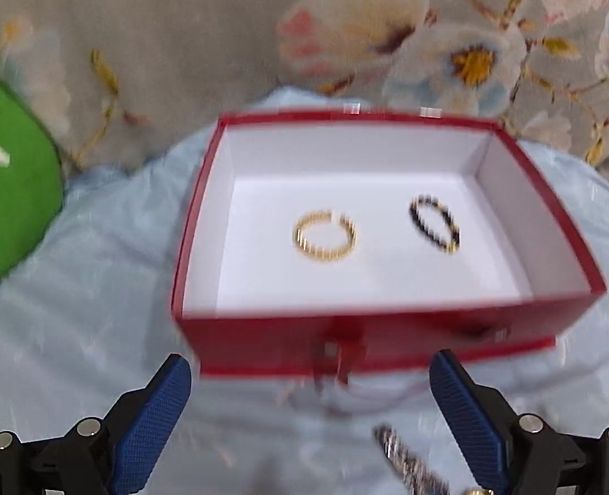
- Quick one: the wristwatch near (425, 478) nearer the lens than the surface at (138, 207)? Answer in JSON.
- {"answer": true}
- Give the 3D distance separating the red box near (381, 338) and the wristwatch near (425, 478). Report lengths in centimetres. Roughly is fine. Answer in JSON.
- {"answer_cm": 11}
- depth of the grey floral blanket near (174, 8)
Report lengths in centimetres. Roughly is fine. Answer in JSON.
- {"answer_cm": 29}
- Who's farther from the camera here, the red box near (381, 338) or the surface at (65, 122)? Answer in JSON.
- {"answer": "surface at (65, 122)"}
- What is the depth value of the surface at (166, 469)? Report lengths in centimetres. Roughly is fine. Answer in JSON.
- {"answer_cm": 19}
- distance from camera to the surface at (123, 319)? Report lengths in centimetres. Roughly is fine. Answer in JSON.
- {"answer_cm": 28}
